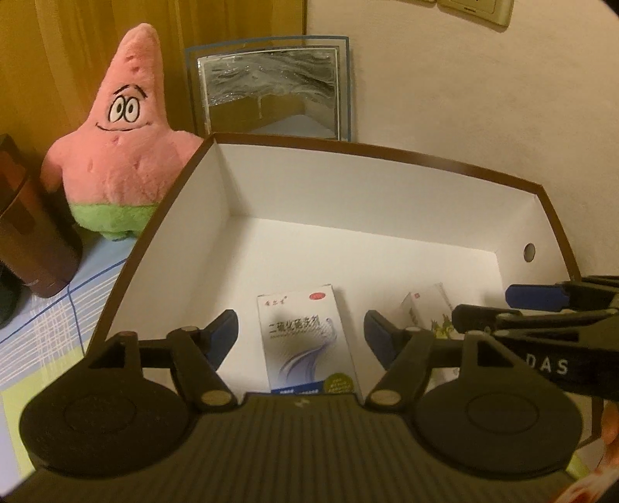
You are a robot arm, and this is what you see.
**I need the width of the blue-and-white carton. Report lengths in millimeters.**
63

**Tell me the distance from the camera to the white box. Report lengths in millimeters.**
264

